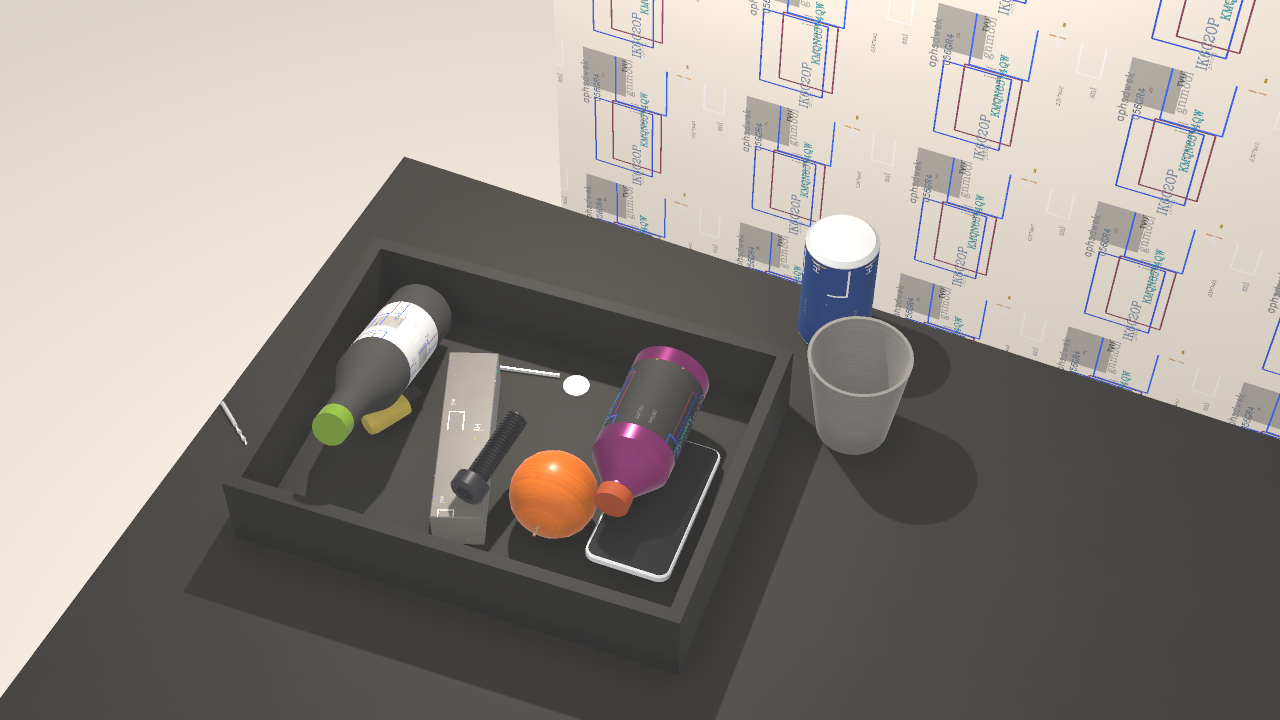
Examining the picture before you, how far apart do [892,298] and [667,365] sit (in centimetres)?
74.9

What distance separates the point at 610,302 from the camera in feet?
6.065

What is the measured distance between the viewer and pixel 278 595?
5.696 ft

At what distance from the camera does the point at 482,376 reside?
183.7 centimetres

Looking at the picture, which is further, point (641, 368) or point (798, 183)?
point (798, 183)

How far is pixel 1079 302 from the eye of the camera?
2344mm

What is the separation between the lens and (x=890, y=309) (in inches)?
97.81

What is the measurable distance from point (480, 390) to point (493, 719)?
0.309 metres

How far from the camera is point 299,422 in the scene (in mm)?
1814

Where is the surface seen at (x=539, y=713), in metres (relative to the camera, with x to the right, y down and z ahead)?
(-0.080, 0.282, 1.663)

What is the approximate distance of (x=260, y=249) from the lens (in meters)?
2.845

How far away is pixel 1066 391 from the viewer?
188.0 centimetres

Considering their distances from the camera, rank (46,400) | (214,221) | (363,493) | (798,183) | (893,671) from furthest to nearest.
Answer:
(214,221) > (46,400) > (798,183) > (363,493) > (893,671)

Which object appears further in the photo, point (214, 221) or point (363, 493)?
point (214, 221)

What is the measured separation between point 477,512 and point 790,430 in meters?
0.298

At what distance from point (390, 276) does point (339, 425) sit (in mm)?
259

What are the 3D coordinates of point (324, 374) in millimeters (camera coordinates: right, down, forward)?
(-279, 13, 1840)
